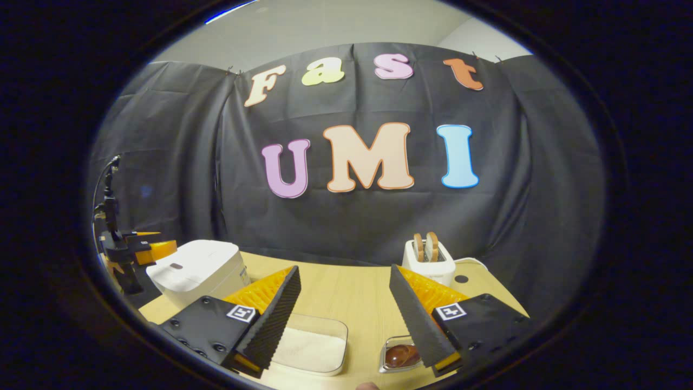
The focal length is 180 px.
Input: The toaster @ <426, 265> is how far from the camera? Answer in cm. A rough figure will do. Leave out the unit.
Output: 37
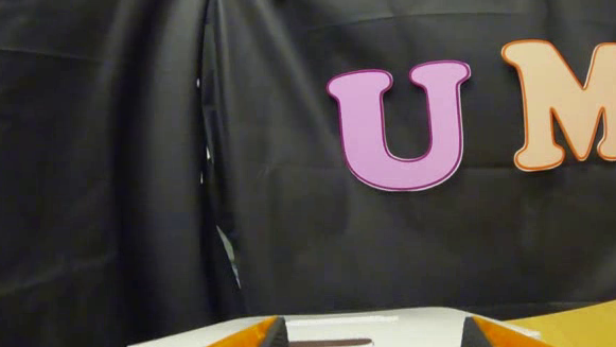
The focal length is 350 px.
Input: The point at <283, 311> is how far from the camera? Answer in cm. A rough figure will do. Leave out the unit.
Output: 77
